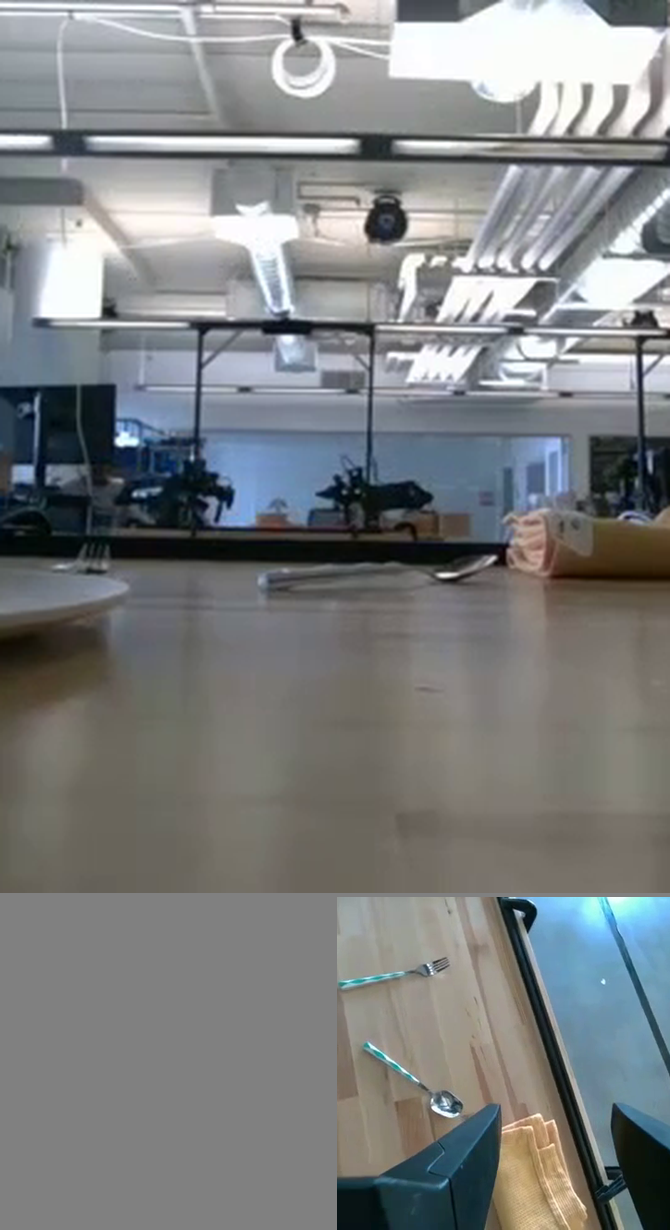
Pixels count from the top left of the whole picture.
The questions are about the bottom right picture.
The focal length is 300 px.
Find the distance between the spoon near <411, 1077> and the camera. Report lengths in mm. Leave out the unit.
Answer:
479
Measure the spoon near <411, 1077> to point <669, 1068>, straight line. Report lengths in mm. Leave out the unit.
Answer:
1808
Need depth of point <557, 1156> from the camera. Report lengths in mm. Leave out the unit.
Answer:
491
depth of point <539, 1099>
Report lengths in mm. Leave out the unit.
Answer:
540
Tell me the distance between the camera and point <641, 1166>. Report lengths in mm. Leave out the unit.
Answer:
80
